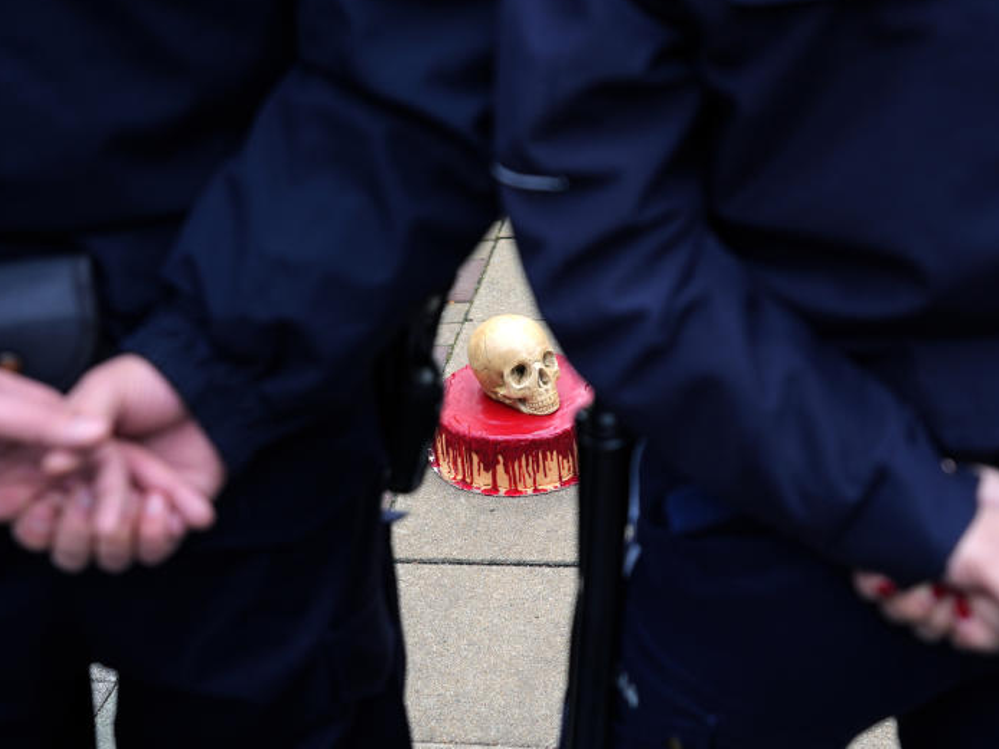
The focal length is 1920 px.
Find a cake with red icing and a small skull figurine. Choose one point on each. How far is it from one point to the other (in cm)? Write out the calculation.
Cake with red icing: pixel (508, 439), depth ≈ 311.2 cm
Small skull figurine: pixel (515, 364), depth ≈ 309.9 cm
Difference across the image ≈ 12.2 cm
Depth difference = 311.2 − 309.9 = 1.3 cm
Straight-line distance = √(difference across the image² + depth difference²) = √(12.2² + 1.3²) = 12.3 cm
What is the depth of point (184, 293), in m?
1.844
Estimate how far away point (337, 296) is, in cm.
182.9
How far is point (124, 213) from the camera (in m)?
1.854
